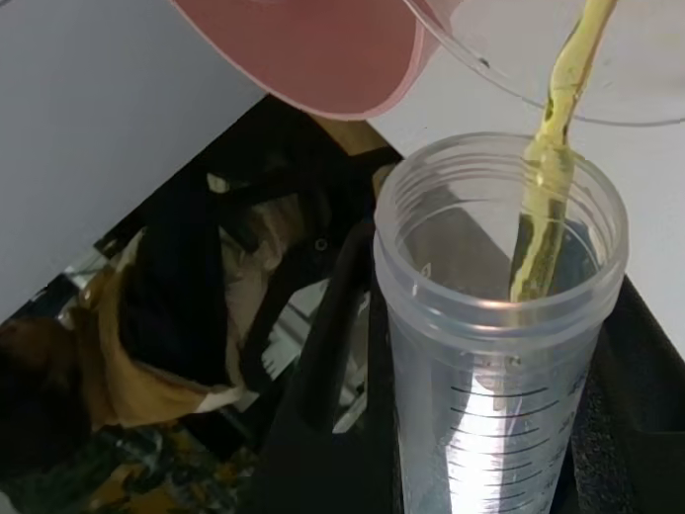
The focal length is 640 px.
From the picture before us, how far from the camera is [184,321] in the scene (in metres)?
1.079

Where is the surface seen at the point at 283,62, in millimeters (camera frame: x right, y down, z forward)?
(-22, -74, 247)

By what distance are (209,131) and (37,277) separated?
240mm

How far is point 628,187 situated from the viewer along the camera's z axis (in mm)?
262

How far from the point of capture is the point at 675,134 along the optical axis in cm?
22.4

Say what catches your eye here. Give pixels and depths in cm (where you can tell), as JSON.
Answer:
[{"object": "pink bowl", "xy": [308, 37], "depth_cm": 24.6}, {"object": "yellow stream", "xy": [575, 66]}]

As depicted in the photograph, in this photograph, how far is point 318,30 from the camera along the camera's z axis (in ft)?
0.806

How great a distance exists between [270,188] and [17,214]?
1.865 feet

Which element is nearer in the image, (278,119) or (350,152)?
(278,119)

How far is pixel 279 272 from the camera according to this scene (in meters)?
1.169

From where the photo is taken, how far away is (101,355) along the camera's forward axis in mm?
1169

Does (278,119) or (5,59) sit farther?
(278,119)

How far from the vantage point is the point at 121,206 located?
2.391ft

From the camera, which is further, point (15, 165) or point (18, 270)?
point (18, 270)

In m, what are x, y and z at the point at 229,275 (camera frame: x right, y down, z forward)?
(-0.189, 0.032, 1.131)

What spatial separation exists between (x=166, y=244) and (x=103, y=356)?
0.264 meters

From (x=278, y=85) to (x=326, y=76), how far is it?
0.021 metres

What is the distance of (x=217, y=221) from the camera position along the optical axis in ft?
3.517
